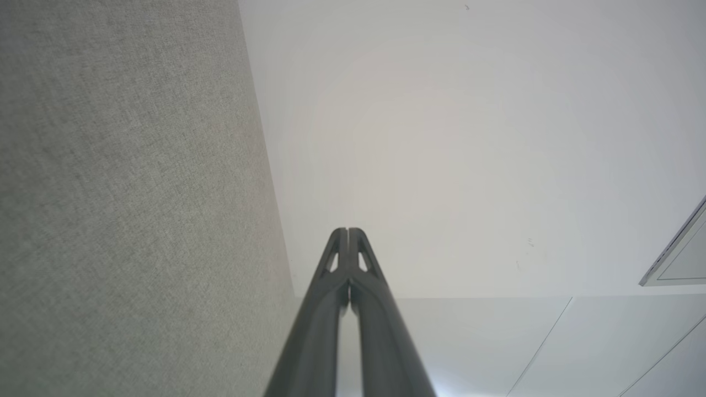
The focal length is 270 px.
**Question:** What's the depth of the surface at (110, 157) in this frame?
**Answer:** 144 mm, roughly.

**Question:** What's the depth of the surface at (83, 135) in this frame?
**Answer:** 129 mm, roughly.

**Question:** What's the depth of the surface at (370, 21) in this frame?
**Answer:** 476 mm, roughly.

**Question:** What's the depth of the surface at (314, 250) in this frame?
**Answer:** 765 mm, roughly.

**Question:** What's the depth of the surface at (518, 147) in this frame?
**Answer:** 550 mm, roughly.

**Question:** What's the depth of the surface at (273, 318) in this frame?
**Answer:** 406 mm, roughly.

